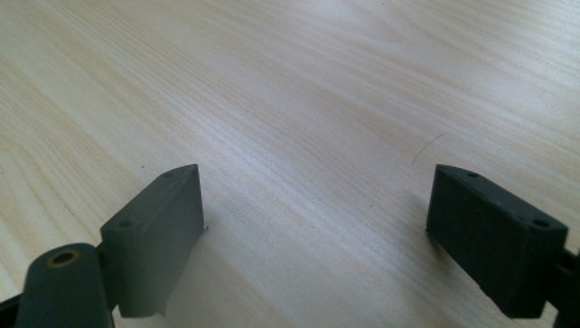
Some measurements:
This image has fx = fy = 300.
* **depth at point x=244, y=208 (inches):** 4.2
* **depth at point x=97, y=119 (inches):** 5.0
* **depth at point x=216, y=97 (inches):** 5.2
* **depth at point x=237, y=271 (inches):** 3.8
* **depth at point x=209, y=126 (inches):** 4.9
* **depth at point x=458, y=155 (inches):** 4.7
